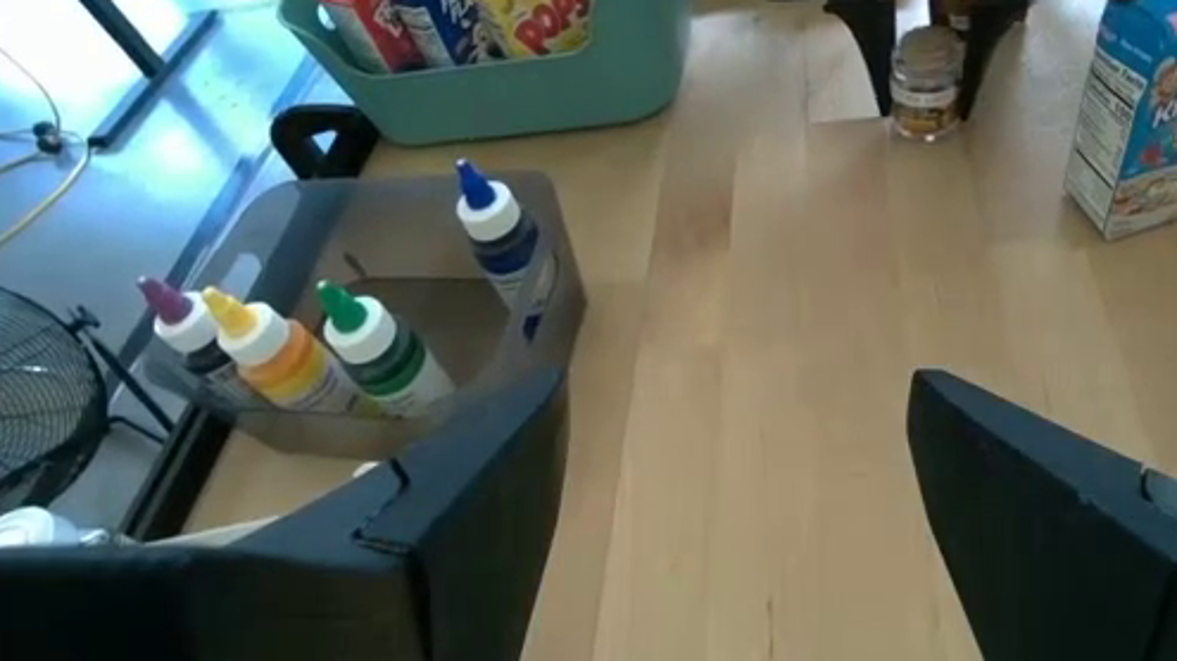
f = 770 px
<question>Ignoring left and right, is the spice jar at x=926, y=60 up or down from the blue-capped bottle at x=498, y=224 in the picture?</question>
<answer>up</answer>
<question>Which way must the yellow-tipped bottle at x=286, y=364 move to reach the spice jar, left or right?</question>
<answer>right</answer>
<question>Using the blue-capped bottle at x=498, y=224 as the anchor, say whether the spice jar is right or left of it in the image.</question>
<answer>right</answer>
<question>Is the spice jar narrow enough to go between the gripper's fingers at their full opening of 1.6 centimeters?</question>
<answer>no</answer>
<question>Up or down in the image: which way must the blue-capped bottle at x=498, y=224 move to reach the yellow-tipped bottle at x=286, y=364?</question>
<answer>down</answer>
